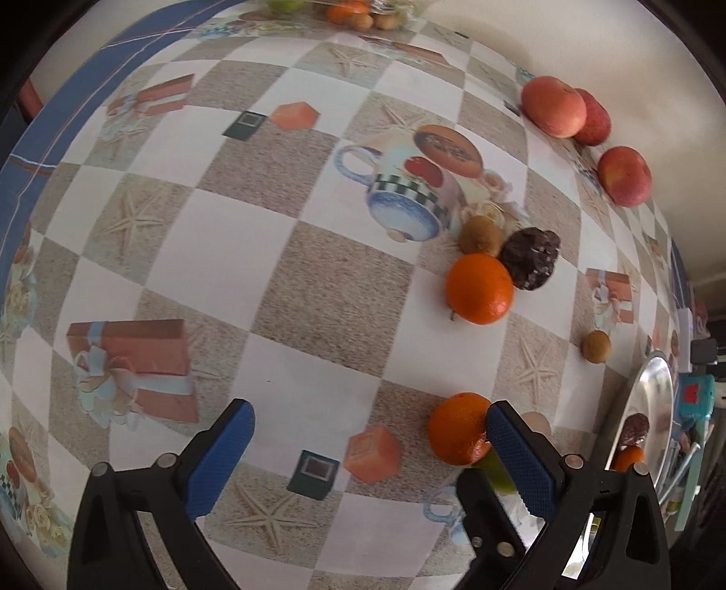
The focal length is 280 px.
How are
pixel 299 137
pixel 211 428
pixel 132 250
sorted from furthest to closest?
pixel 299 137 → pixel 132 250 → pixel 211 428

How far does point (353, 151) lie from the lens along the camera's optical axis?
0.460 feet

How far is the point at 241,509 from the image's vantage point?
0.345 ft

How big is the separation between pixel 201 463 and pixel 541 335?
18.9 centimetres

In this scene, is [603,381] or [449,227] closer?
[449,227]

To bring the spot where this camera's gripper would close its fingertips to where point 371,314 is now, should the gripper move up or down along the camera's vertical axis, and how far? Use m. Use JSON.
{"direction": "up", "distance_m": 0.037}

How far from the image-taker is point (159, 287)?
0.361 ft

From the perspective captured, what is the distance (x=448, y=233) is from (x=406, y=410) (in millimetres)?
99

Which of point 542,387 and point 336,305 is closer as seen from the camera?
point 336,305

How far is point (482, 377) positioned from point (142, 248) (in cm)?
19.9

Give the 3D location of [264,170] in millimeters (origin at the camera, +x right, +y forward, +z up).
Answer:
(-56, 129, 81)

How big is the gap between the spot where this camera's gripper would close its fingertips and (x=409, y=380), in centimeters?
2.1

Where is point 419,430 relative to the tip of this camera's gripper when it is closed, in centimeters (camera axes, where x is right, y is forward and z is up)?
(2.6, 0.0, -2.1)

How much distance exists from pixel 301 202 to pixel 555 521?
161mm

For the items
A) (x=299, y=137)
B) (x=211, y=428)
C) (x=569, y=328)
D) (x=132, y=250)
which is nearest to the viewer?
(x=211, y=428)

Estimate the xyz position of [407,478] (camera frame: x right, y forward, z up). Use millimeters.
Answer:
(21, 126, -82)

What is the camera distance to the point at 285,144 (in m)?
0.132

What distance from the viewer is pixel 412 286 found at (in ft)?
0.458

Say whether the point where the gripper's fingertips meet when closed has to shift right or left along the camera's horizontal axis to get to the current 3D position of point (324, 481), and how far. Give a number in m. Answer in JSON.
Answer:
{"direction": "left", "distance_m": 0.020}

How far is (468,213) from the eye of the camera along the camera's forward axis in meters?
0.152

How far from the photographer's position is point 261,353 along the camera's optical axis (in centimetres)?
11.9

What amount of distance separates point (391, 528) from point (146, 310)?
17.1cm

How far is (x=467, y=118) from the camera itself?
0.162 m

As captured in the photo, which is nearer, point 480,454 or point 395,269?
point 480,454

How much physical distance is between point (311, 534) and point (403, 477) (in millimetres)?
58

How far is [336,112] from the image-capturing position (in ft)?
0.461

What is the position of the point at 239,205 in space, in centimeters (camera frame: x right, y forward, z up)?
(-6.6, 12.4, 5.8)
